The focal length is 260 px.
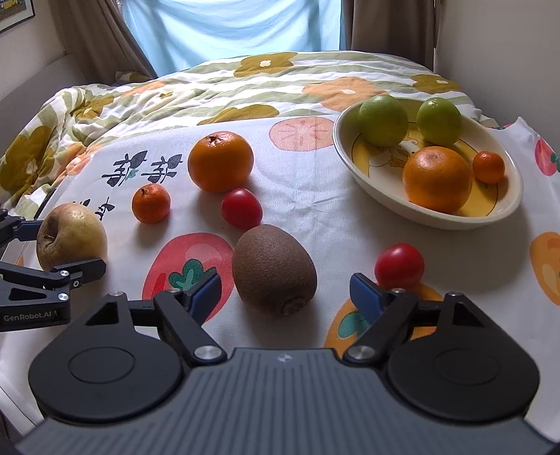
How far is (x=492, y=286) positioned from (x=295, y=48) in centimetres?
157.5

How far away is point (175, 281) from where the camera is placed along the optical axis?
18.3cm

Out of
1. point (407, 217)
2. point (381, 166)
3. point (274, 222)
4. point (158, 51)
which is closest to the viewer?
point (407, 217)

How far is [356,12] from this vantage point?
100.6cm

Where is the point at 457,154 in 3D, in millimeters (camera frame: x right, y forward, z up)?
(137, 168, 48)

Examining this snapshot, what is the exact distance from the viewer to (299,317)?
0.158 meters

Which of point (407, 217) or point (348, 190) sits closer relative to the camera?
point (407, 217)

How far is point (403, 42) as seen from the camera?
1.098m

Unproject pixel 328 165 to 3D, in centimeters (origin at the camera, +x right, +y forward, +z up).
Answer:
(4.5, 25.1, 4.9)

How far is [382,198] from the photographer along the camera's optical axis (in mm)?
184

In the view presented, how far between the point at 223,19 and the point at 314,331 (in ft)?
5.321

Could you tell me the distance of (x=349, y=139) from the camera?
0.820 feet

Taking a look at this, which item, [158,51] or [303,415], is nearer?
[303,415]

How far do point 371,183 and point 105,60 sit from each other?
187.4 cm

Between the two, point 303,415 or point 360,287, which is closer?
point 303,415

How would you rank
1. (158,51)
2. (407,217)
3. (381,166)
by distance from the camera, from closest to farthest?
(407,217)
(381,166)
(158,51)

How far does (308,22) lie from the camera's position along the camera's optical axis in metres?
1.206

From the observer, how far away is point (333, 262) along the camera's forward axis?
18.2cm

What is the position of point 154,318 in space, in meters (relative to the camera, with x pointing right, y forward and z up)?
(-0.046, 0.079, -0.037)

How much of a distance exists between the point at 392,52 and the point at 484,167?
1352mm

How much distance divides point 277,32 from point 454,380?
1633 millimetres

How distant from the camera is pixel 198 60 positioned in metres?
1.351

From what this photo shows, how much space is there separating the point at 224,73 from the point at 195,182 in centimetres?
101.6
